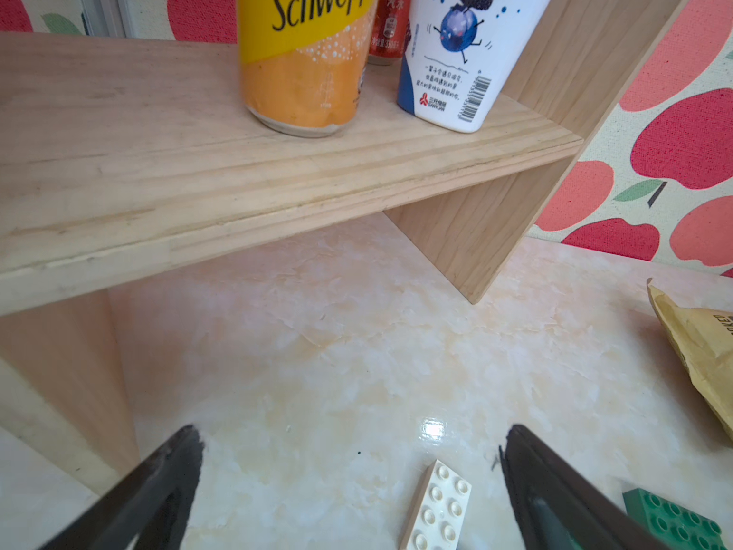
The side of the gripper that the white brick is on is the right.
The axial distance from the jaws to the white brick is 0.072 m.
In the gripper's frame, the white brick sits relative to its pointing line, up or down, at 0.176 m down.
